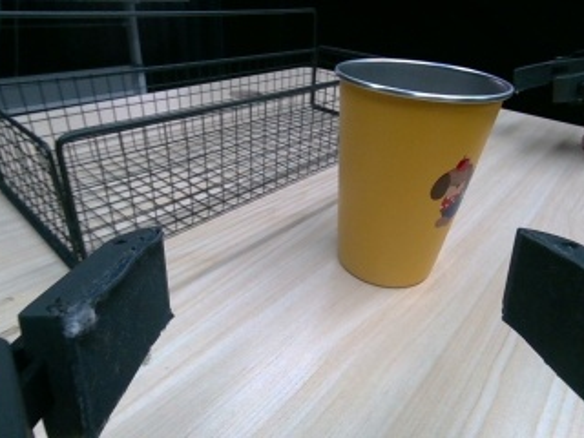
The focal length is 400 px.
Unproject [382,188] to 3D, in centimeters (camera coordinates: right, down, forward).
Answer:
(4.4, -1.5, 19.0)

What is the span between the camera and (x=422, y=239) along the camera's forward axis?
205mm

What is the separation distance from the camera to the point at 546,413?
0.531 feet

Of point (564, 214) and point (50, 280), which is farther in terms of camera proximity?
point (564, 214)

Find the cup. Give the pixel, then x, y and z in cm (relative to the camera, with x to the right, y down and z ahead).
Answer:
[411,172], at (5.5, -2.1, 18.0)

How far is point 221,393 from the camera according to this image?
0.545ft

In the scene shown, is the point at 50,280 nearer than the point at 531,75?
Yes

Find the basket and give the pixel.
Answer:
(141, 145)

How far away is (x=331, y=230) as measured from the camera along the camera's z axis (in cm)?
27.6

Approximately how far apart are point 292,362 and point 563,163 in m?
0.381

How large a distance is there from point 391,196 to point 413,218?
17 millimetres

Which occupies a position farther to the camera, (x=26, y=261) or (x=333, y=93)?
(x=333, y=93)

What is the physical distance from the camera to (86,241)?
0.250m

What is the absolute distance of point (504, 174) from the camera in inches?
14.70

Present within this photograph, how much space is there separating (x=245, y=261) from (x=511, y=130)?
41.9 cm

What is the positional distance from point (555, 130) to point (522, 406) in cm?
45.7

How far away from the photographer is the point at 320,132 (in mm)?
448

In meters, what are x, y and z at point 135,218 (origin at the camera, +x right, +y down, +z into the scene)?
(-0.108, -0.001, 0.277)

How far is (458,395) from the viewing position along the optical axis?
0.168 m
